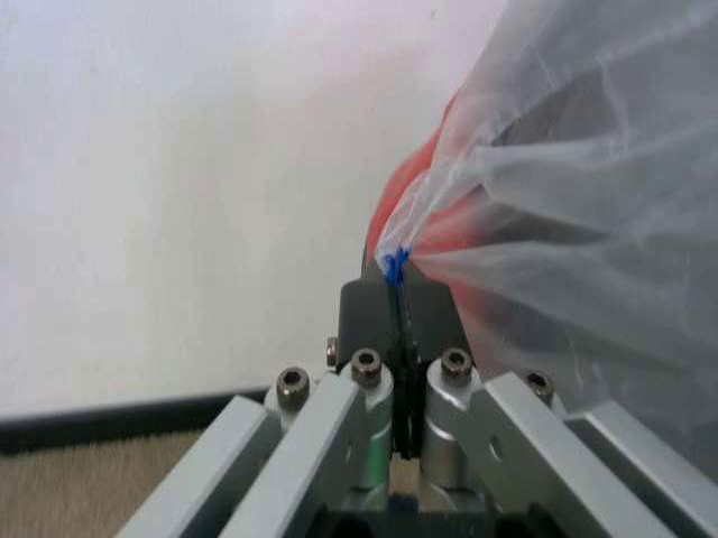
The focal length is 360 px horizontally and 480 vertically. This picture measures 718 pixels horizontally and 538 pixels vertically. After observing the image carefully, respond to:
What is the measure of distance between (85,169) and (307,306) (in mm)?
276

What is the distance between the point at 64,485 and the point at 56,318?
0.18m

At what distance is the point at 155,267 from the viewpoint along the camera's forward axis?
0.44m

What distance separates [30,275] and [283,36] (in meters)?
0.36

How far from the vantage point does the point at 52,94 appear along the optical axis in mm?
356

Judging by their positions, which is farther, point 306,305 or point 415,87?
point 306,305

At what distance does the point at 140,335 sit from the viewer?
47.8 cm

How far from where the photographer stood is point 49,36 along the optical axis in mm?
338

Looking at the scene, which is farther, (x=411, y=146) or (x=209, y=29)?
(x=411, y=146)

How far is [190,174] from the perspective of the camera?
0.41 metres

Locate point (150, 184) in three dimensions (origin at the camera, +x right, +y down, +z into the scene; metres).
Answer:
(-0.229, -0.073, 0.404)

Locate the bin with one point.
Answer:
(404,196)

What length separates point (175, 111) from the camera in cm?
37.9

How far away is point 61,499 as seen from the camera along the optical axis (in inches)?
18.99

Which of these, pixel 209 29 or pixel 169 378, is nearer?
pixel 209 29

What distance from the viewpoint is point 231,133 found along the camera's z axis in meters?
0.40

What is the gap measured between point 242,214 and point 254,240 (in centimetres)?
2.8

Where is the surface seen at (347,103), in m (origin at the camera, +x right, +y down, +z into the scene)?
(-0.010, -0.139, 0.402)
